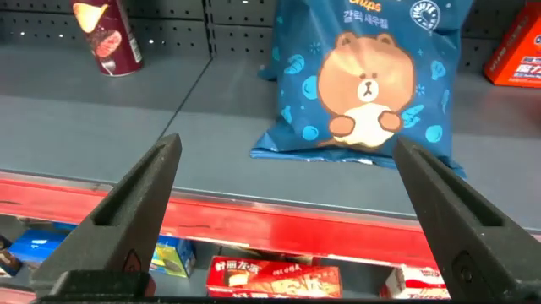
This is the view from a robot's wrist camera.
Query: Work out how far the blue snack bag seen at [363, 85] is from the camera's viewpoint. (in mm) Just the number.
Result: 242
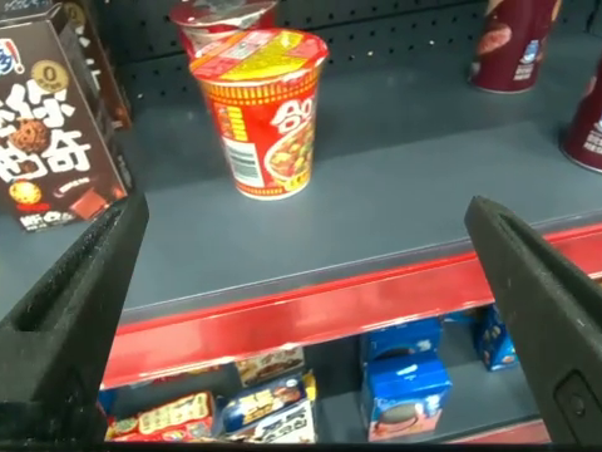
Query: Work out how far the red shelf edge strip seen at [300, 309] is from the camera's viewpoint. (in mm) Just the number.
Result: 269
